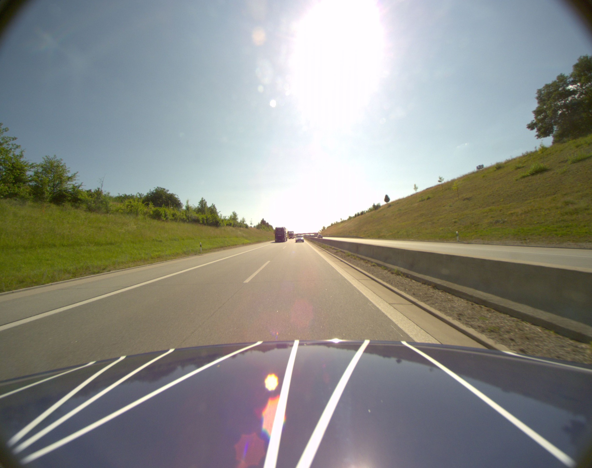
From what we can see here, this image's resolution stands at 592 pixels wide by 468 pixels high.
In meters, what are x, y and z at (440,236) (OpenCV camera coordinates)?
(18.82, -0.02, 27.27)

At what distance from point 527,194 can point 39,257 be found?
42881mm

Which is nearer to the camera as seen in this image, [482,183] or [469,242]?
[469,242]

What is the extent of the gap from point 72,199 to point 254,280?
898 inches

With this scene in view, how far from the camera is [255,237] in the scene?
62.0 metres

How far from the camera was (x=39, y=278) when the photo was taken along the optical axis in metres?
8.66

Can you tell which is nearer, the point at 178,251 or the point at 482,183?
the point at 178,251

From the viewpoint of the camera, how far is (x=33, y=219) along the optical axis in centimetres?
1330

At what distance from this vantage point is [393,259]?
7.61 metres

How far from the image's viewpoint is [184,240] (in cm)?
2451

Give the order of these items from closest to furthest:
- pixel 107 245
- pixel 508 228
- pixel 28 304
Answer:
1. pixel 28 304
2. pixel 107 245
3. pixel 508 228

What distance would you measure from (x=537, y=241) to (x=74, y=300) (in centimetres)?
2643

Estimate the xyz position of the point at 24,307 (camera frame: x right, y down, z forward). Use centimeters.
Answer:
(-729, 190, 556)

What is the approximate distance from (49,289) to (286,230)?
47167mm

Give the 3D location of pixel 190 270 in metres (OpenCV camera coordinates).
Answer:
(-5.52, 1.79, 10.79)

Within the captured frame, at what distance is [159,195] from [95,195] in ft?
143

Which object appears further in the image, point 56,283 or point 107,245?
point 107,245

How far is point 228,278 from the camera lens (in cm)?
853

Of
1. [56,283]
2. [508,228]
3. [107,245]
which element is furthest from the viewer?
[508,228]

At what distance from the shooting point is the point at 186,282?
7.94 meters

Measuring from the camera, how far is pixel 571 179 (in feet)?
73.1

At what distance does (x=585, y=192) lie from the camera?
1847cm

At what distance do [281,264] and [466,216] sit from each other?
30430 millimetres
